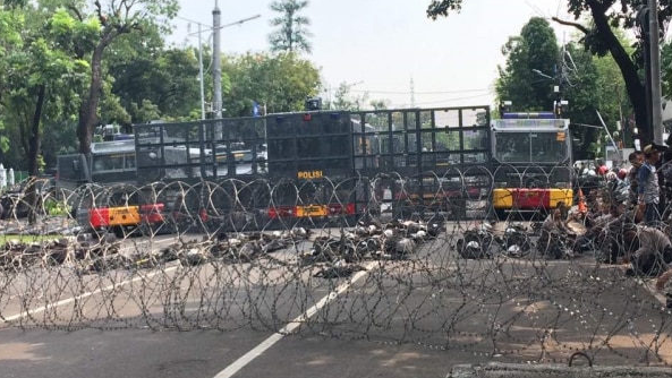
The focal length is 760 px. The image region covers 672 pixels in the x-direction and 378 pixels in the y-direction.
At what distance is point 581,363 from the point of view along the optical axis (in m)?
6.21

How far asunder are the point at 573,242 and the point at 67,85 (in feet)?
63.3

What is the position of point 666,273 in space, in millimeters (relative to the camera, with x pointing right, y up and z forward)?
(3180, -811, 7320)

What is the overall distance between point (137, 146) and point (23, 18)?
36.5ft

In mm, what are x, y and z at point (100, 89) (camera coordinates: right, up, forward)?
(-9551, 4018, 31045)

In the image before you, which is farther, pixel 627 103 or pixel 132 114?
pixel 627 103

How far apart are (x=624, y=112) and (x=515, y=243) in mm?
45462

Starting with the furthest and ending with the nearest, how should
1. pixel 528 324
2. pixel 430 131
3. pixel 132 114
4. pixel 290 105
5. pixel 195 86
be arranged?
1. pixel 290 105
2. pixel 195 86
3. pixel 132 114
4. pixel 430 131
5. pixel 528 324

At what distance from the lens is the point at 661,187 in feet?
26.5

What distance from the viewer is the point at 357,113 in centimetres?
1606

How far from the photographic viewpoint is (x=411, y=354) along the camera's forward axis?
670 centimetres

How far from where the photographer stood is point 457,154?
1563cm

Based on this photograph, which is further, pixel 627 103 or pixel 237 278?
pixel 627 103

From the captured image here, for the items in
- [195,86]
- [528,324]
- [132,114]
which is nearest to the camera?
[528,324]

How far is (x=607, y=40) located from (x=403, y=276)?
9.52m

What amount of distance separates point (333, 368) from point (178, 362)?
4.65 feet

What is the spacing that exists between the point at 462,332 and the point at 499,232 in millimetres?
2060

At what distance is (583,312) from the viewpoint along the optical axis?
7.74 metres

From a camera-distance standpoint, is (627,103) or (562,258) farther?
(627,103)

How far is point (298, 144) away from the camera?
16087 mm

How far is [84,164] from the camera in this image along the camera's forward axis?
2376cm

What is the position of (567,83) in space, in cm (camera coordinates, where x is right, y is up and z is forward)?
(1301, 596, 4293)

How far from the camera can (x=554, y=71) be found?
4462 centimetres
